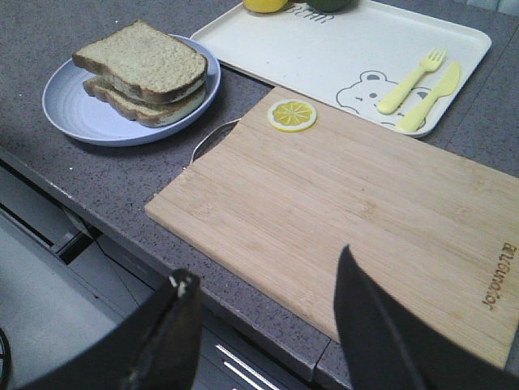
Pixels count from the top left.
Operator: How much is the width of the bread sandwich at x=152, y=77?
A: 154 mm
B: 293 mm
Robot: A
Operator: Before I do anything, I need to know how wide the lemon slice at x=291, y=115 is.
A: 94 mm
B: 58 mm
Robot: B
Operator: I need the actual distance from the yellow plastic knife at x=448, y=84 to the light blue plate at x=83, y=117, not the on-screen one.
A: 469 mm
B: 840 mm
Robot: A
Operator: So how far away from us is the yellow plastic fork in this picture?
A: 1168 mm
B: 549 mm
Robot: B
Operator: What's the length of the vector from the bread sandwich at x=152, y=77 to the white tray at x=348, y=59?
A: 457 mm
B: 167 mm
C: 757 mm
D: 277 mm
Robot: D
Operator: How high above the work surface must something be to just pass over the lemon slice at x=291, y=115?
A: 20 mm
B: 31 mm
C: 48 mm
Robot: A
